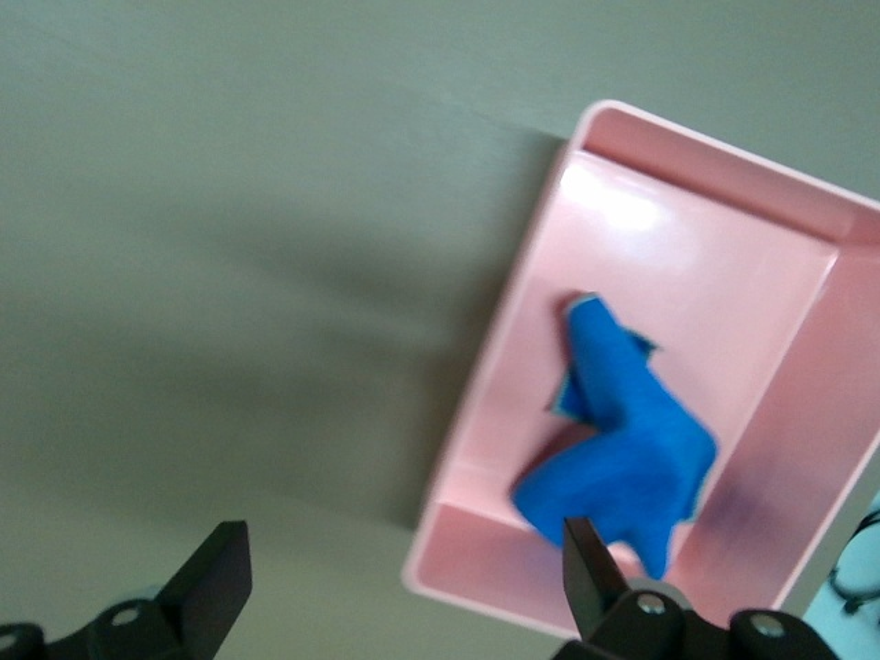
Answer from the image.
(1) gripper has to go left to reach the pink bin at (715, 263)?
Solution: No.
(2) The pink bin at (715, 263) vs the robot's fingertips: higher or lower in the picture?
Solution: In the picture, the pink bin at (715, 263) appears higher than the robot's fingertips.
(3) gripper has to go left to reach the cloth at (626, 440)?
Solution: No.
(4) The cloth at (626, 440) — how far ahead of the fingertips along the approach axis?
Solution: I'd say 18 cm.
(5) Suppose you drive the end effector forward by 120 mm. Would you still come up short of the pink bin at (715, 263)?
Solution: Yes.
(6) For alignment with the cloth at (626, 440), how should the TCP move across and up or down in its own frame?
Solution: Aligning the claw with the cloth at (626, 440) in the gripper frame takes 13 cm right and 3 cm down.
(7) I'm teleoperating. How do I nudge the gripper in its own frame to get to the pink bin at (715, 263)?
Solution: The gripper should go 22 cm right, 8 cm up and 24 cm forward.
